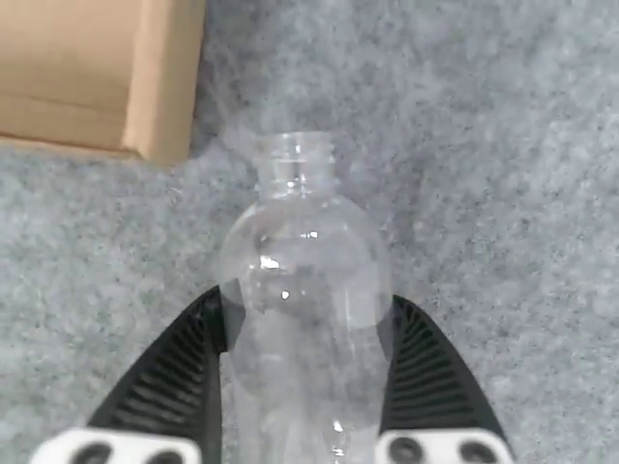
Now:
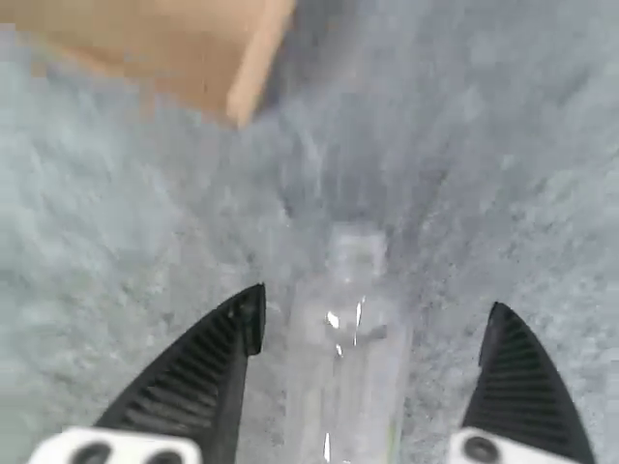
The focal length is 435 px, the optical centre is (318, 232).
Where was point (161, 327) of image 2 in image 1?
hidden
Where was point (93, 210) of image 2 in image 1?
[43, 296]
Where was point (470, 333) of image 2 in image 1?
[506, 333]
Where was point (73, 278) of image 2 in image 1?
[39, 378]
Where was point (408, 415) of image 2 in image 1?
hidden
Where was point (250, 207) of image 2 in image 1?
[215, 250]
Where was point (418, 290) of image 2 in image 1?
[431, 298]
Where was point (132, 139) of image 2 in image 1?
[66, 208]
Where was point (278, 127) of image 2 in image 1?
[223, 155]
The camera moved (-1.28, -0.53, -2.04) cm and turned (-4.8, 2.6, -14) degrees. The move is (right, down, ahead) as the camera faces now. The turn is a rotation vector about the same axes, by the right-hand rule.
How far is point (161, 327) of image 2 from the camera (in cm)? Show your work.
Same point in image 1: hidden, so can't triangulate
Depth ≈ 16.0 cm
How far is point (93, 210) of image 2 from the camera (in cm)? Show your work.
Same point in image 1: (43, 296)
Lens distortion: small
Without the rotation = (43, 296) rotated by (4.8, -2.6, 14) degrees = (12, 188)
Shift in x = 12 - 93 = -81 px
Pixels from centre = 12 - 318 = -306 px
Depth = (focal length × move right - pixels from centre × move ahead) / shift = (435 × (-1.28) - (-306) × (-2.04)) / (-81) = (-556.8 - 624.24) / (-81) = -1181.04 / (-81) = 14.6 cm
